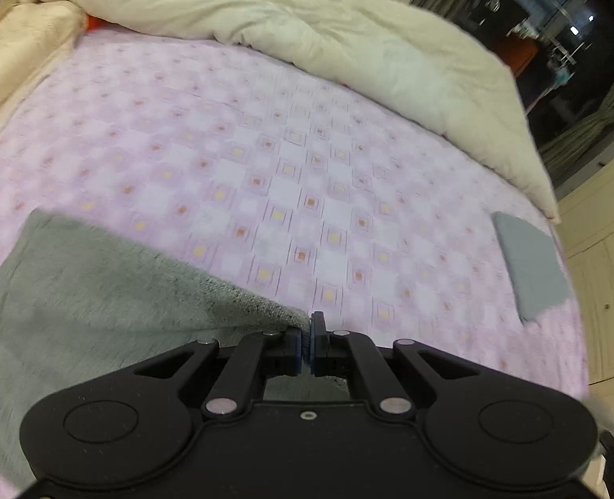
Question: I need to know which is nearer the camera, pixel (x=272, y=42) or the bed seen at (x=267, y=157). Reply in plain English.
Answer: the bed seen at (x=267, y=157)

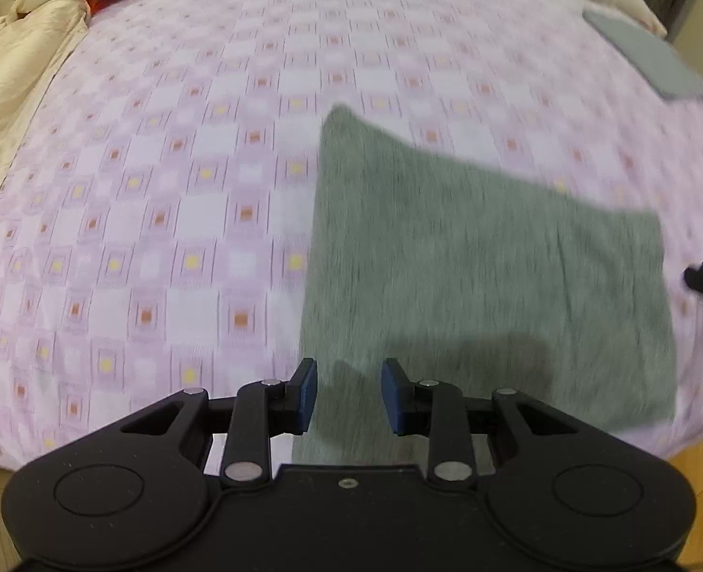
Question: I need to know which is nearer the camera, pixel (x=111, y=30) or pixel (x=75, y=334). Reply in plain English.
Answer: pixel (x=75, y=334)

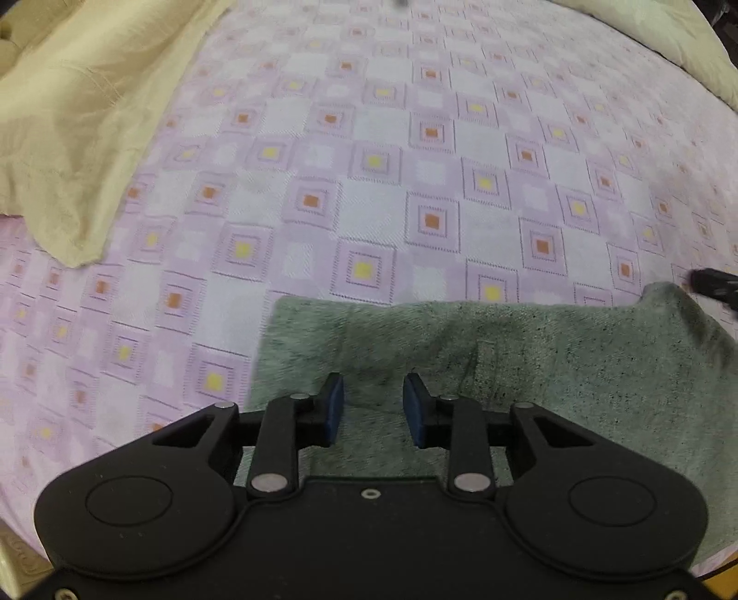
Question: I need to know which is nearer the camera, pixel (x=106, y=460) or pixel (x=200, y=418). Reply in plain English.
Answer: pixel (x=106, y=460)

